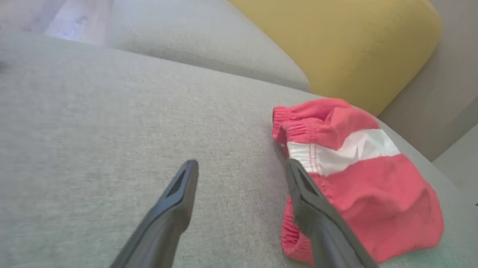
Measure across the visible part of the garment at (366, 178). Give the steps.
Actual size ≈ 18.2 cm
Opposite edges: (303, 103), (424, 248)
Apparent size = √((424 − 303)² + (248 − 103)²) = 189 px
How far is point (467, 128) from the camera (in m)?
0.767
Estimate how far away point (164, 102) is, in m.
0.223
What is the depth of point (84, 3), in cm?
131.5
